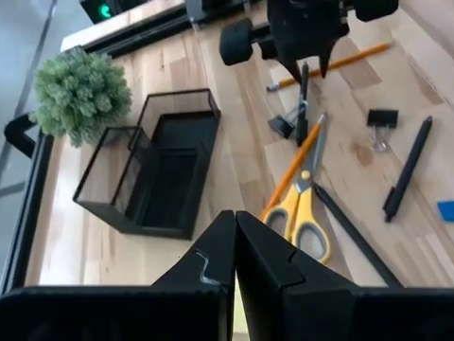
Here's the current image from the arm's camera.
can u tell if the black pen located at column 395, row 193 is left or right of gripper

Right for the black pen located at column 395, row 193.

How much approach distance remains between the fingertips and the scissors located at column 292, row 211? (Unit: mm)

213 millimeters ahead.

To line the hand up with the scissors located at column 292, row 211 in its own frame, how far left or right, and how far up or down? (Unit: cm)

To line the gripper up with the scissors located at column 292, row 211 in its own frame, it should move 8.0 centimeters to the right and 10.2 centimeters down.

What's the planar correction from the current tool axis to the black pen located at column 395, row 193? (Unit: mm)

The sideways and vertical offset from the gripper's axis to the black pen located at column 395, row 193 is 182 millimeters to the right and 74 millimeters down.

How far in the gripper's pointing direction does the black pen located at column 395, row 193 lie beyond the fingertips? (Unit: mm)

It's 197 millimeters.

